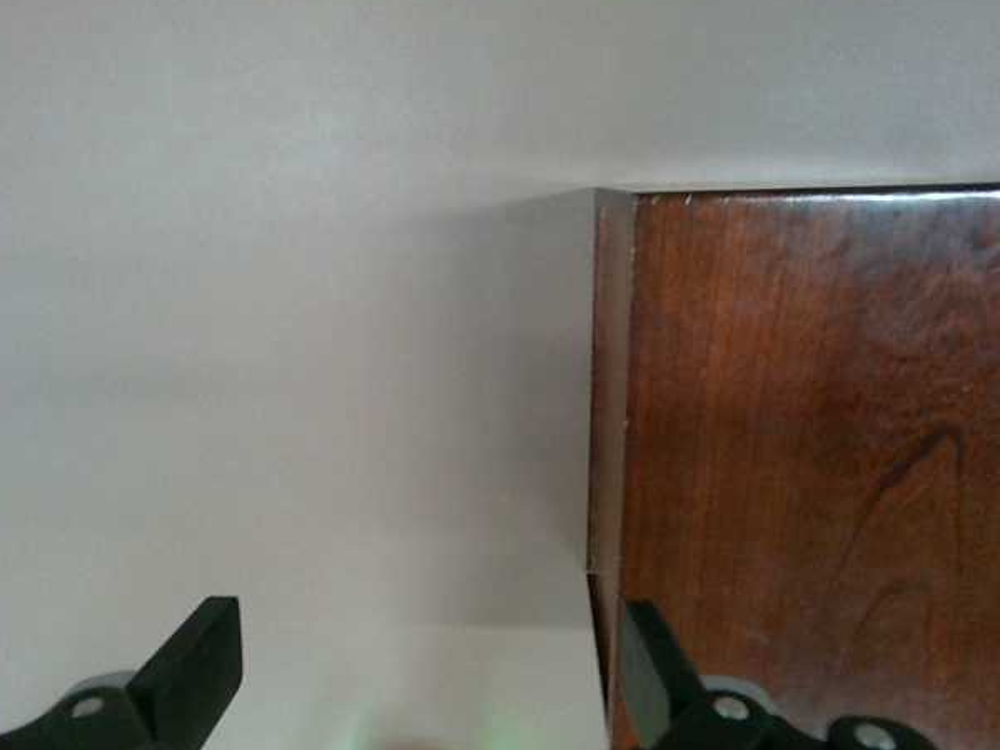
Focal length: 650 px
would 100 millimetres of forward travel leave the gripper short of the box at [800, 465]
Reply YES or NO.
YES
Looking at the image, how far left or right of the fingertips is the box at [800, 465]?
17.9 centimetres to the right
